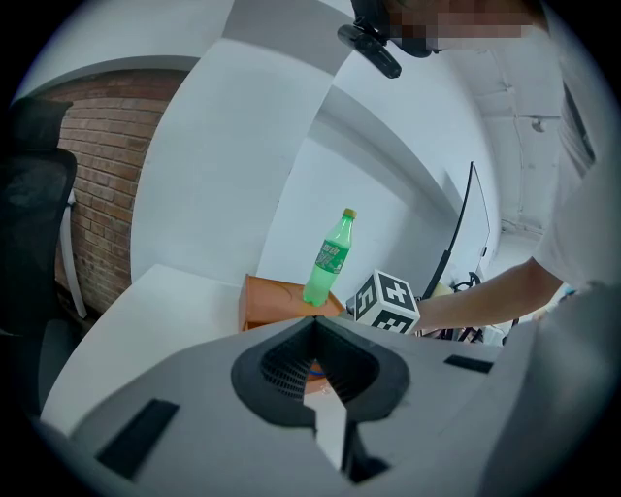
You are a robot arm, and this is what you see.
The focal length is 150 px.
width (the green bottle) (mm): 57
the green bottle depth (mm): 305
the green bottle max extent (mm): 235
